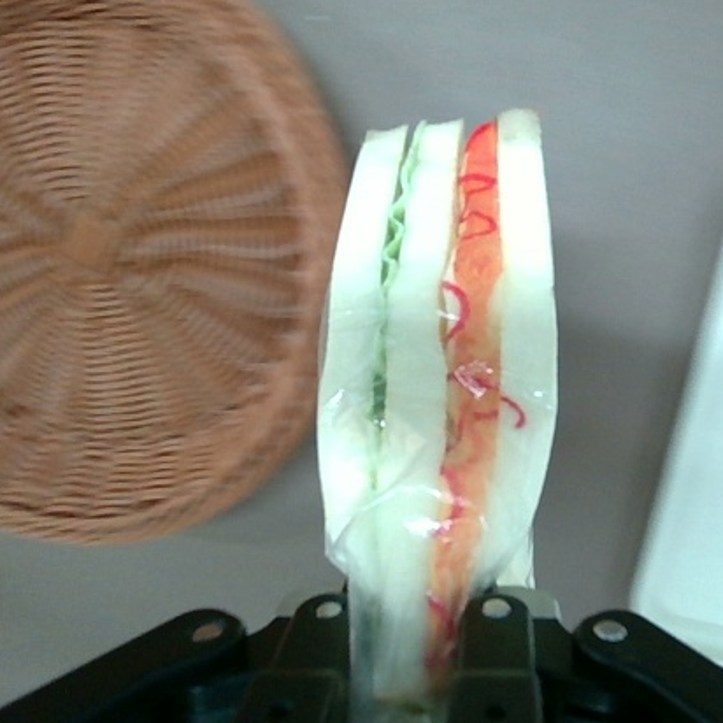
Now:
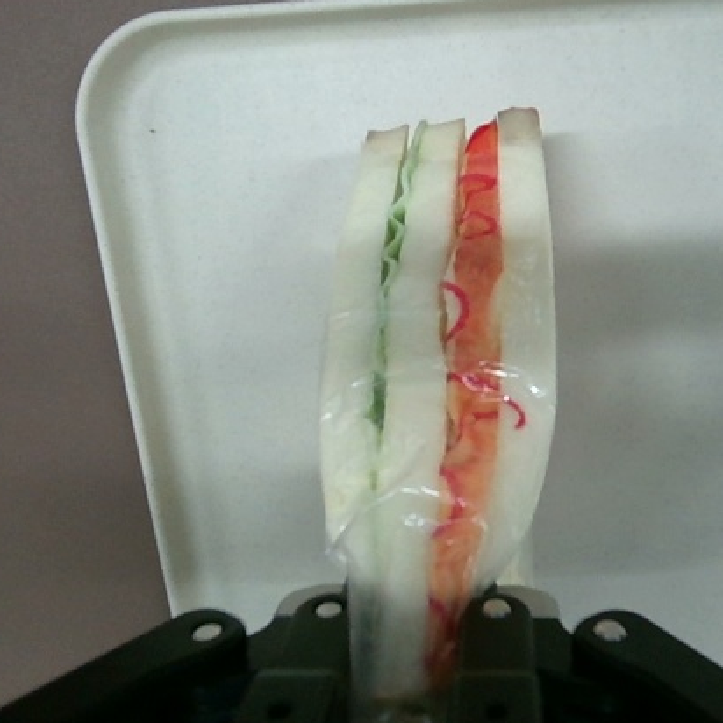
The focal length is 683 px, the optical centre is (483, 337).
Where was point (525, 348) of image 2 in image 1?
moved
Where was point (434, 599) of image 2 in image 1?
moved
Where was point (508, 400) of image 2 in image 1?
moved
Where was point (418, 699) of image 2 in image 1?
moved
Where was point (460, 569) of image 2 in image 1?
moved
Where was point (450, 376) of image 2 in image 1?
moved
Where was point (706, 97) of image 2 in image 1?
out of view
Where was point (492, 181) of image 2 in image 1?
moved
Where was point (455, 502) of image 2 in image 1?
moved
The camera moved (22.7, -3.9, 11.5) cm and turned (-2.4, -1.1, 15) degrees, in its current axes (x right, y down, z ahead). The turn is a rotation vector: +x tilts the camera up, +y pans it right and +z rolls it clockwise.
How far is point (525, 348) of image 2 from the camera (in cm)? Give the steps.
In image 1: it moved, so can't triangulate
Depth ~ 13.9 cm
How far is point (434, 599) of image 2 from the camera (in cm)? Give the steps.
In image 1: it moved, so can't triangulate
Depth ~ 11.9 cm
